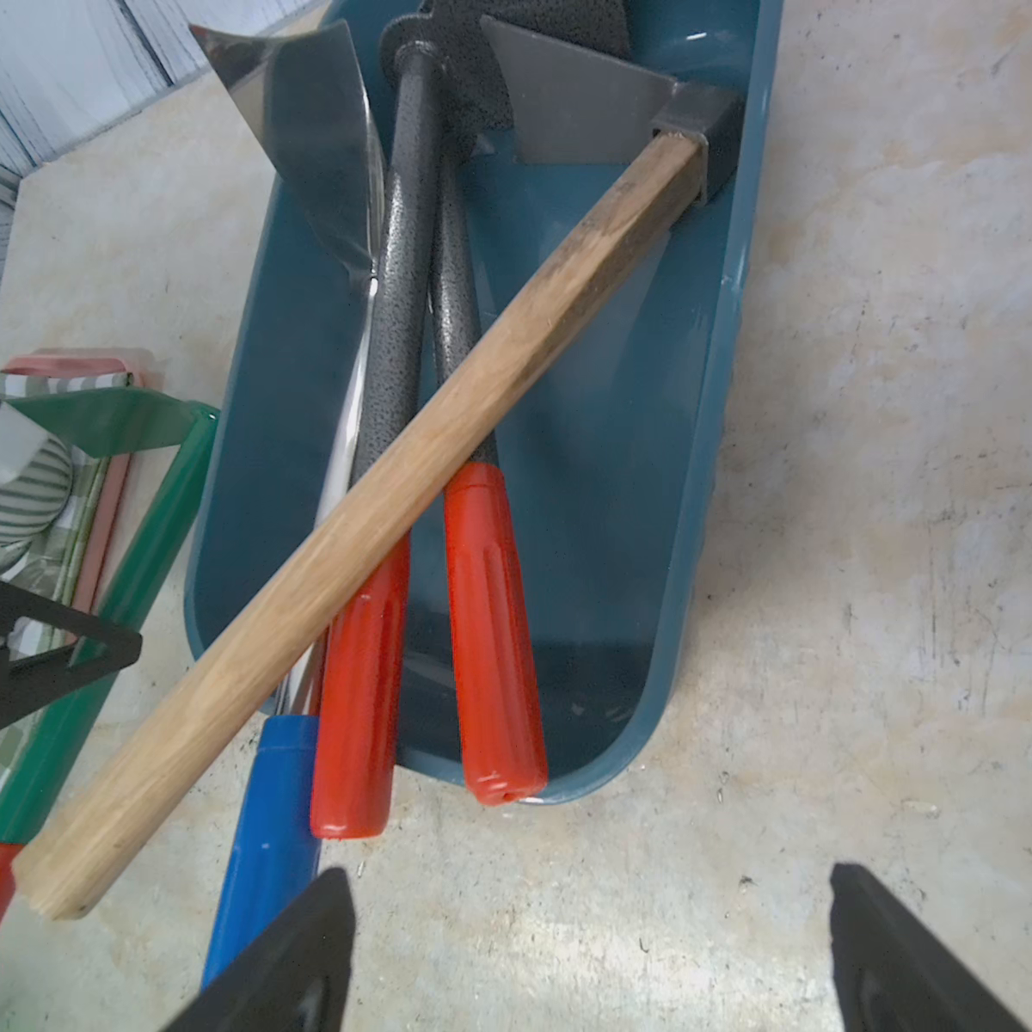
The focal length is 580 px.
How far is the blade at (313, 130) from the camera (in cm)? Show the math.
Real size ≈ 5.0 cm
Opposite edges: (269, 157), (367, 98)
Size in pixels = √((367 - 269)² + (157 - 98)²) = 114 px
Depth = focal length × real size / size in pixels = 580 × 5.0 / 114 = 25.4 cm
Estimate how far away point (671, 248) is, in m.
0.276
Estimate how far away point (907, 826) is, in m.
0.207
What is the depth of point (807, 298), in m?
0.249
